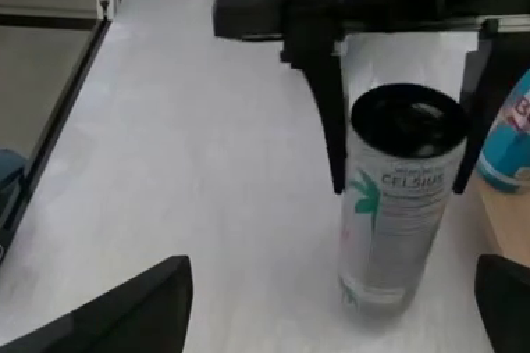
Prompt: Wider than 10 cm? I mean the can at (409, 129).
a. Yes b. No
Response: b

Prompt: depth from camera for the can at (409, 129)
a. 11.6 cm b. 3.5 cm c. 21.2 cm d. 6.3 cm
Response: c

